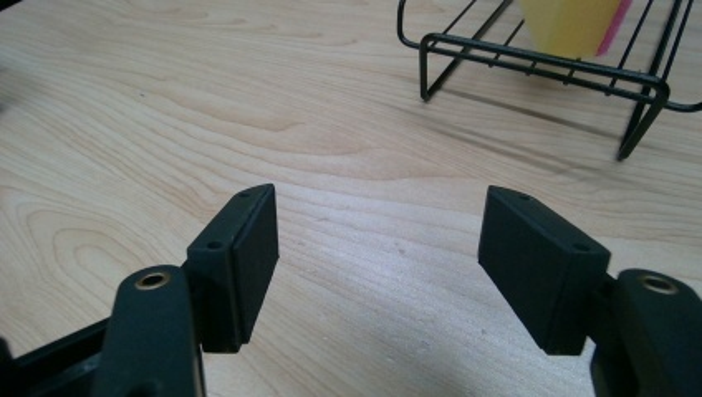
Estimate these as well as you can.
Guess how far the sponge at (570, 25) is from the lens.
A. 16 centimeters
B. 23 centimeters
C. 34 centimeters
A.
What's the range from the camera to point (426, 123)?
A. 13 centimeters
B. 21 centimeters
B.
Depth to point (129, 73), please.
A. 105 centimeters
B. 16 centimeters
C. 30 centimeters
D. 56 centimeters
C.
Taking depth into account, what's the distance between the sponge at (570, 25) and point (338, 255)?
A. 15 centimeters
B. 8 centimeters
A.
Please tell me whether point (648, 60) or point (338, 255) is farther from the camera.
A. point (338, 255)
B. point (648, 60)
B.
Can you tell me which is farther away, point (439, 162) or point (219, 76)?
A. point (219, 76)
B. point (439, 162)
A.
